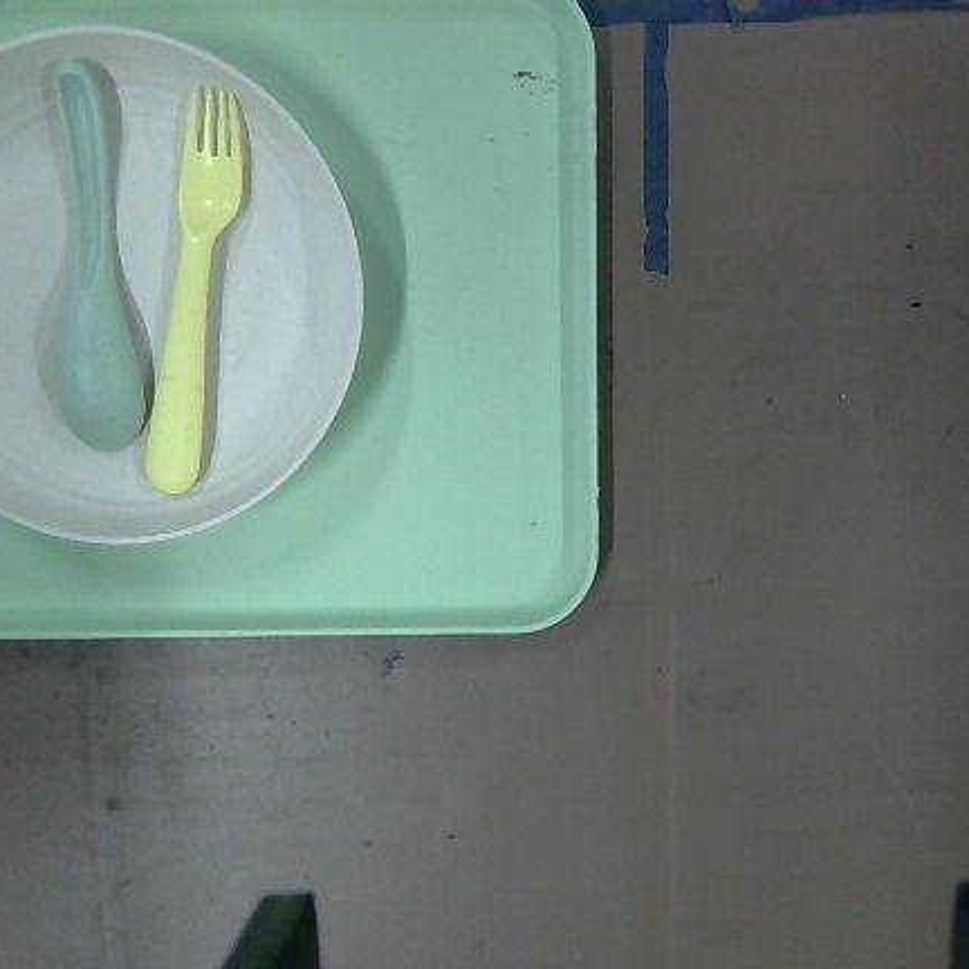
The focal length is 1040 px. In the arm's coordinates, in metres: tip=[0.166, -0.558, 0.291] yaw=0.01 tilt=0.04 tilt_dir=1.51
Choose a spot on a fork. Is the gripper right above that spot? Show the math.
Fork: pixel (216, 155)
Spot straight below the gripper: (581, 634)
Offset right in the picture ≈ -0.145 m
Offset up in the picture ≈ 0.199 m
Picture right, in the arm's axes = (cos(yaw), sin(yaw)) = (cos(0.01), sin(0.01)) = (1.000, 0.010)
Picture up, in the arm's axes = (-sin(yaw), cos(yaw)) = (-0.010, 1.000)
Move = offset right × picture right + offset up × picture up = -0.145 × (1.000, 0.010) + 0.199 × (-0.010, 1.000) = (-0.147, 0.198) m
Goal = tip + move = (0.166, -0.558) + (-0.147, 0.198) = (0.019, -0.360) m
Distance to move = √((-0.147)² + 0.198²) = 0.247 m
Lined up (within 0.02 m)? 0.247 ≥ 0.02, so no
